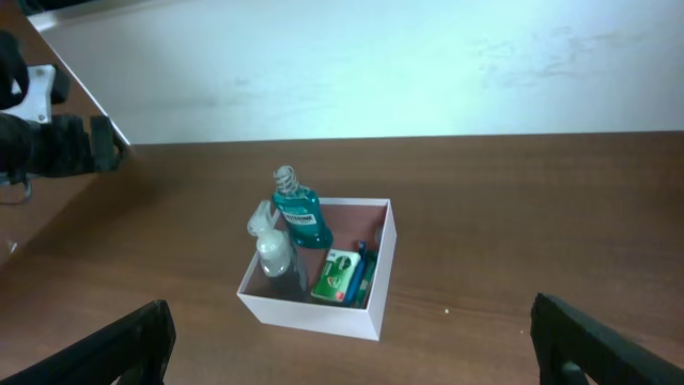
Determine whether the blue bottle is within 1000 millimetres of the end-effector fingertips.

yes

